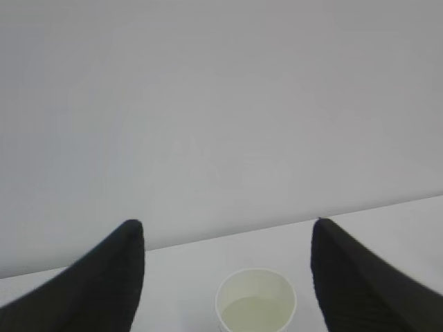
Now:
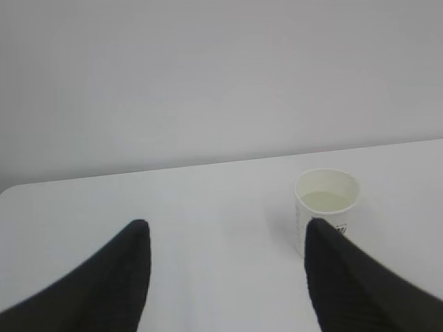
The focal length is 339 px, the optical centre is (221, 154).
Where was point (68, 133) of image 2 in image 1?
out of view
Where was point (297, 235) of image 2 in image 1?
out of view
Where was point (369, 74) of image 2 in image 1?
[286, 144]
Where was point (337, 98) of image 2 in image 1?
[256, 170]
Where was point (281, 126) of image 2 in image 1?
[198, 204]
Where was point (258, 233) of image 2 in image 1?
out of view
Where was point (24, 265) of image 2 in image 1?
out of view
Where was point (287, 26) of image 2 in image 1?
[196, 96]
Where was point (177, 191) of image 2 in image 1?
hidden
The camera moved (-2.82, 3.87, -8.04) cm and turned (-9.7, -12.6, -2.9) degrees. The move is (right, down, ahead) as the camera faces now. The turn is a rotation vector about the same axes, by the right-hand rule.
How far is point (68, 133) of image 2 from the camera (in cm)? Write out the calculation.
Same point in image 1: out of view, so can't triangulate
Depth by eye: about 59.5 cm
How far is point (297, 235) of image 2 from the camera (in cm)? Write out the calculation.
Same point in image 1: out of view, so can't triangulate
Depth by eye: about 42.8 cm
